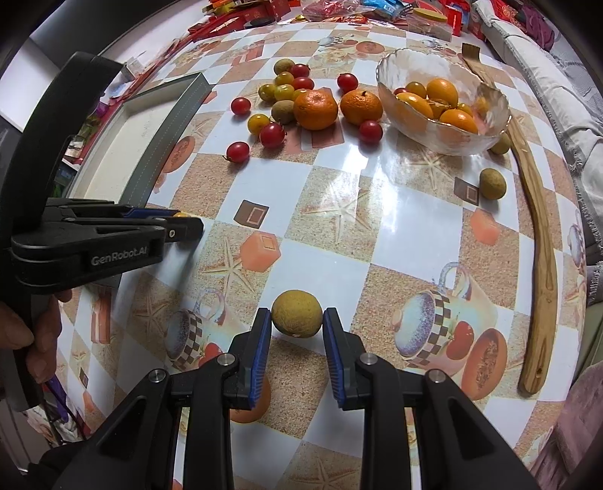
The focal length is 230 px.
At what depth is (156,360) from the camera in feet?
0.54

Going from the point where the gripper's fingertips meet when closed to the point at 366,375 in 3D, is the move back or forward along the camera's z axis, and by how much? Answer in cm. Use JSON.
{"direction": "back", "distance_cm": 6.1}

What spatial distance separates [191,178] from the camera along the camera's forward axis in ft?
0.68

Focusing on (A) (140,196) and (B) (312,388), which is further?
(A) (140,196)

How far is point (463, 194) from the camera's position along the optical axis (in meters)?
0.15

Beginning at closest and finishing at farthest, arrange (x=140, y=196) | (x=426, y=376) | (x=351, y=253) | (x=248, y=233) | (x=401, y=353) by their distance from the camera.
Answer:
(x=426, y=376) < (x=401, y=353) < (x=351, y=253) < (x=248, y=233) < (x=140, y=196)

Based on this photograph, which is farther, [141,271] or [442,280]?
[141,271]

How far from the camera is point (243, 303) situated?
0.531ft

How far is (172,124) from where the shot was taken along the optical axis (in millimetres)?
213

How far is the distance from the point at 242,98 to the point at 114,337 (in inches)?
11.51

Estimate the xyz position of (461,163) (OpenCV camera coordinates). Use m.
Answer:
(0.146, -0.083, 0.153)

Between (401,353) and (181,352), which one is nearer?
(401,353)

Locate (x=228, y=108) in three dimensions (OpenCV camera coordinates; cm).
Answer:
(-8.1, -17.9, 22.9)

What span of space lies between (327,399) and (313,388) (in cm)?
1.2

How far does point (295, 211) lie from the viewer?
0.564 feet

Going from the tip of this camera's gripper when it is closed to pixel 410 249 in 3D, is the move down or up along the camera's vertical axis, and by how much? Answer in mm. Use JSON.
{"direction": "up", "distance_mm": 42}

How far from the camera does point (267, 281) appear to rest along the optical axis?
0.533 feet

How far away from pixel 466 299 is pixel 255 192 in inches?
7.20

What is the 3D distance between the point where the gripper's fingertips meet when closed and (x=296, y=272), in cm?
4.0

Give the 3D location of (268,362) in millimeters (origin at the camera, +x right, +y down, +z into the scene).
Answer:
(-19, 72, 147)

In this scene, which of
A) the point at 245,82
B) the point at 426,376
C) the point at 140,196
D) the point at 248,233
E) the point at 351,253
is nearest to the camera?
the point at 426,376

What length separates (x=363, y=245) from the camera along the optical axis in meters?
0.15

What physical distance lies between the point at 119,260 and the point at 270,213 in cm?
11.6

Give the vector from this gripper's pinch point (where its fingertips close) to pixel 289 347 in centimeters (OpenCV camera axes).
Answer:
(-0.5, 2.4, 1.8)

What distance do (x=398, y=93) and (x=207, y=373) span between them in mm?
245

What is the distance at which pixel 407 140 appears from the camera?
169 millimetres

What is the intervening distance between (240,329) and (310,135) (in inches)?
6.88
